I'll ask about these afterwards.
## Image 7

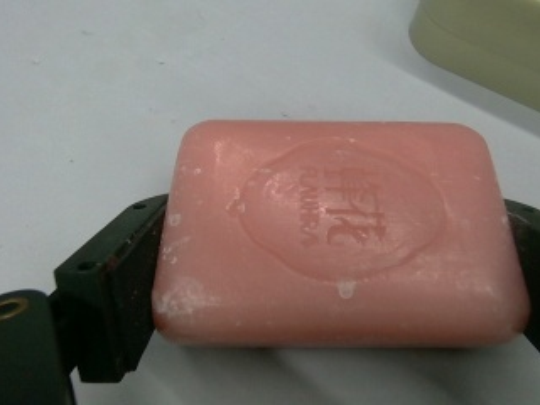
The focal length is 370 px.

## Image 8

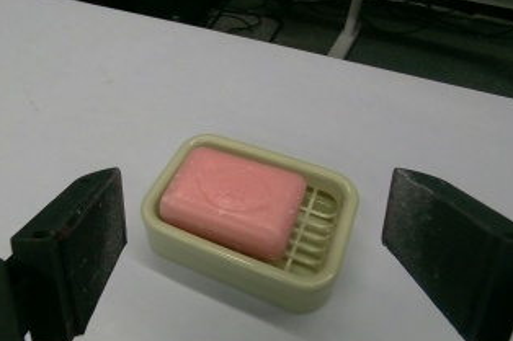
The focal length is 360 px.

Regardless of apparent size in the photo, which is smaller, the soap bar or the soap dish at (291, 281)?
The soap bar.
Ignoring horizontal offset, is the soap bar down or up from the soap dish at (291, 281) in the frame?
Up.
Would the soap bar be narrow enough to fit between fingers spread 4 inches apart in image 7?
Yep.
